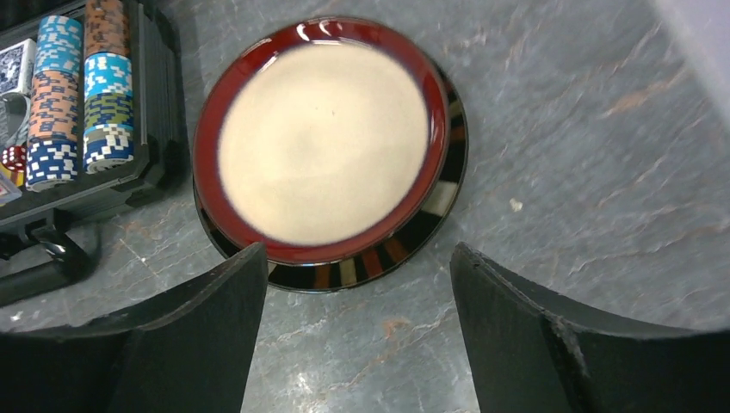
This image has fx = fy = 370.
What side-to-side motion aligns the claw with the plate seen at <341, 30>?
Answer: Probably 1.6 cm left.
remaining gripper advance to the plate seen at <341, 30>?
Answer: 22.4 cm.
